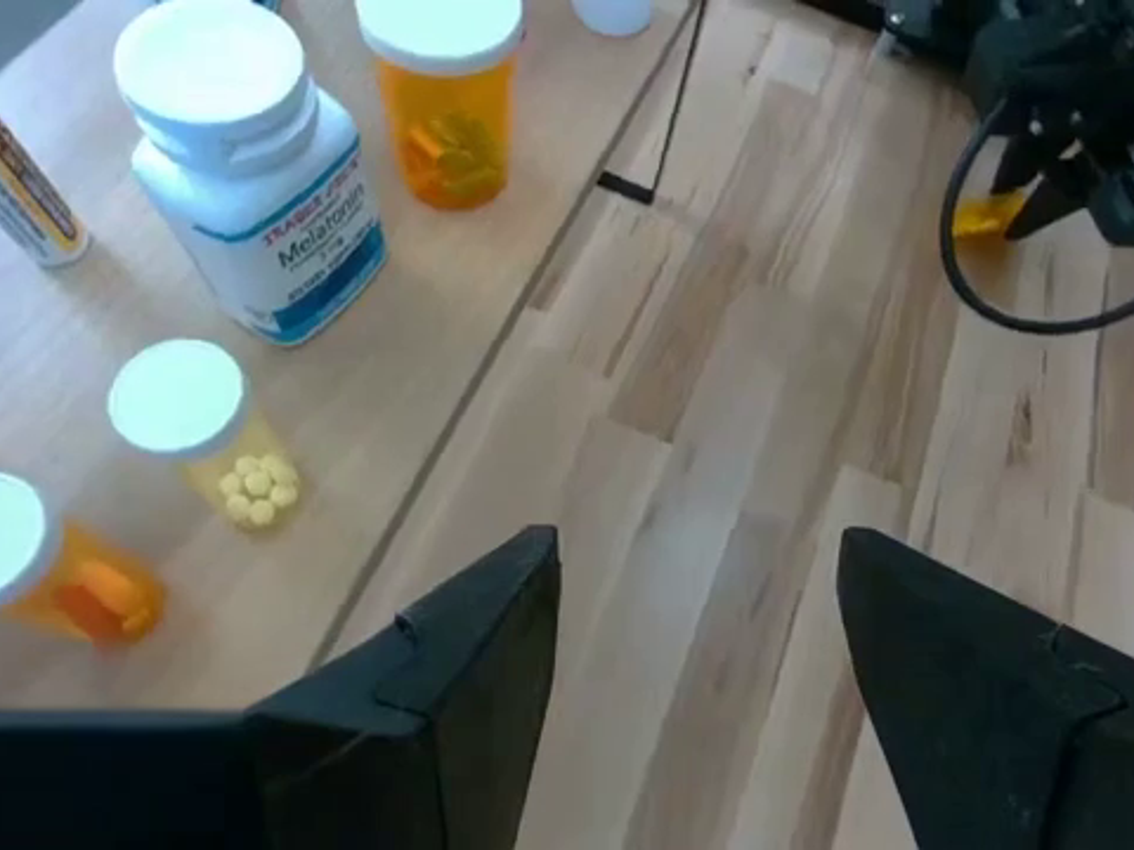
To reach the horizontal middle of the picture, the white cap at pixel column 176, row 402 must slide right.
The way the white cap at pixel column 176, row 402 must go, vertically in the frame, to land at the small white-capped bottle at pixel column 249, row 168 is up.
Horizontal centring requires the small white-capped bottle to move toward the right.
